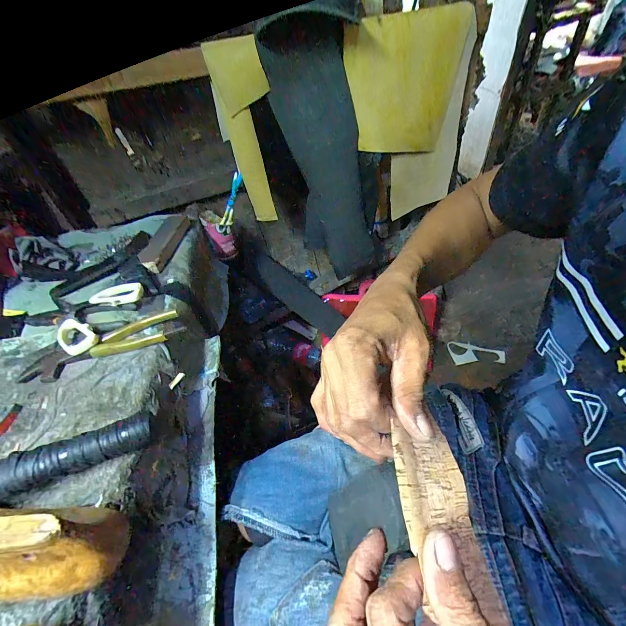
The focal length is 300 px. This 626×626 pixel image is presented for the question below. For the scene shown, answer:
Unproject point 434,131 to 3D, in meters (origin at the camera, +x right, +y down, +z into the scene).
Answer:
(0.246, -0.368, 0.609)

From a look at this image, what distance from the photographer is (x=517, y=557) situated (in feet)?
0.927

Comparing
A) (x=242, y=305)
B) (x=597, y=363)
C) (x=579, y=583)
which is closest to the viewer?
(x=597, y=363)

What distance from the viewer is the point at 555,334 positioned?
26.6cm

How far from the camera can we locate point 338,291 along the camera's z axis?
3.384 ft

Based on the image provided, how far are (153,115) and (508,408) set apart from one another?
763 mm

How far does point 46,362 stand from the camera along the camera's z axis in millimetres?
396

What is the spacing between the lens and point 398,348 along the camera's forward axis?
0.216 m

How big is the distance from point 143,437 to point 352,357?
0.776ft

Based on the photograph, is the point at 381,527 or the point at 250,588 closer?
the point at 381,527

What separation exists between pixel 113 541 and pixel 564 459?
1.234 ft

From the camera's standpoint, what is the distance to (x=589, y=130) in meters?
0.230

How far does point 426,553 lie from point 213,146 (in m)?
0.778

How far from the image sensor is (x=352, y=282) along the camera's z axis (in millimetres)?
1014

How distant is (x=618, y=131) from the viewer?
201 mm

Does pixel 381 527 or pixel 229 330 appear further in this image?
pixel 229 330

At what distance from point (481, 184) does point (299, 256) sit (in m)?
0.655

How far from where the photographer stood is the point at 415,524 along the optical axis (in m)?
0.175

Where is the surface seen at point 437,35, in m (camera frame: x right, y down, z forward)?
(0.213, -0.472, 0.511)

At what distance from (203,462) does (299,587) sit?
0.174 meters

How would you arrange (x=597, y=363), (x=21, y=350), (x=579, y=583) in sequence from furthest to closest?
1. (x=21, y=350)
2. (x=579, y=583)
3. (x=597, y=363)

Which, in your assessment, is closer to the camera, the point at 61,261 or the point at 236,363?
the point at 61,261

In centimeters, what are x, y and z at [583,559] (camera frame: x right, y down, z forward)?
(22.4, 20.4, 24.9)
